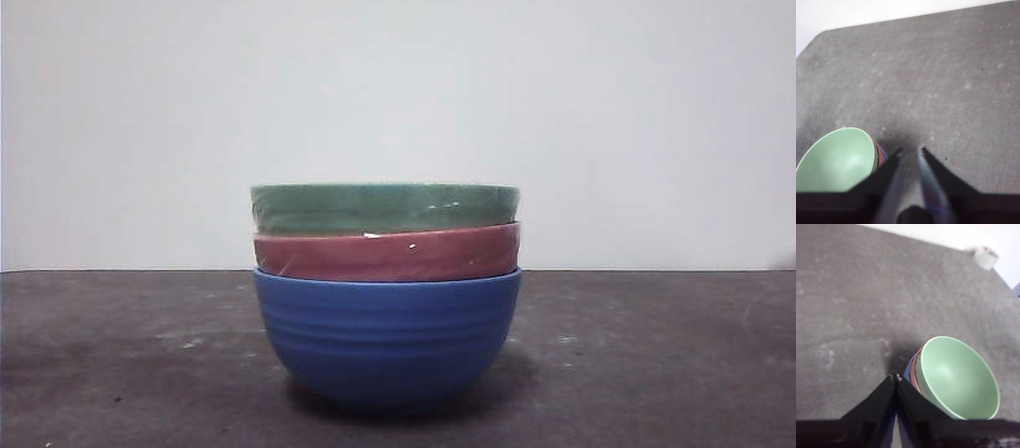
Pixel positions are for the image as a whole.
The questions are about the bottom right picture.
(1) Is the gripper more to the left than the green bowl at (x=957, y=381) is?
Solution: Yes.
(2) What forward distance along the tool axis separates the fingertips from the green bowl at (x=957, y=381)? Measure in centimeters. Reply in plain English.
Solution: Along the gripper's pointing direction, the green bowl at (x=957, y=381) lies ahead of the fingertips by 24.7 cm.
